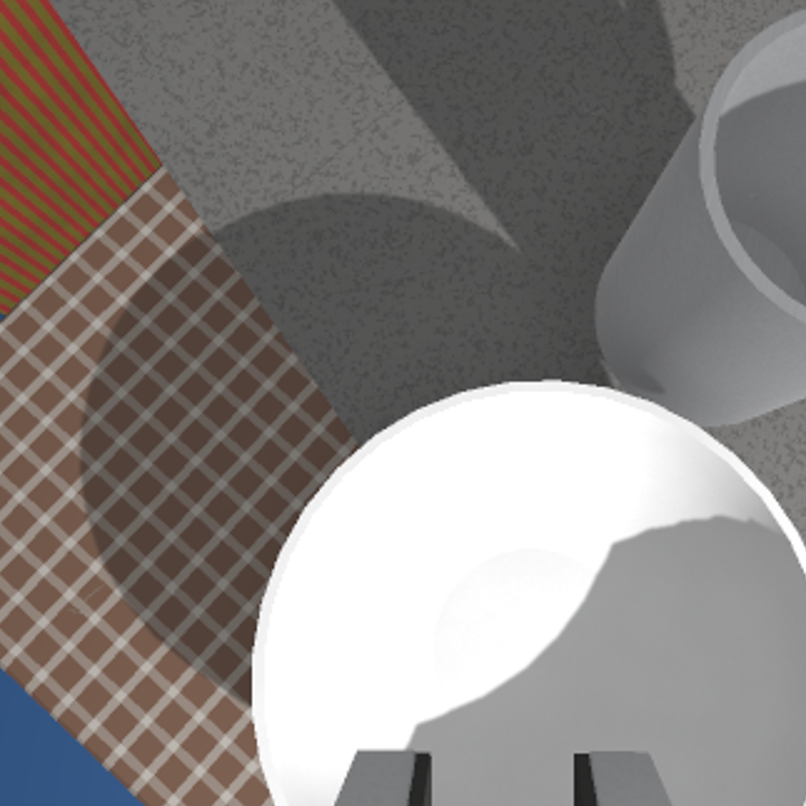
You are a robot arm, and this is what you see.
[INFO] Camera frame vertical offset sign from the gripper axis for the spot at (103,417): up
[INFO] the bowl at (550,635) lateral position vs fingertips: right: 0.6 inches
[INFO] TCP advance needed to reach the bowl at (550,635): 5.4 inches
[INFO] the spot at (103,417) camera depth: 10.0 inches
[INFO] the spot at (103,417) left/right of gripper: left
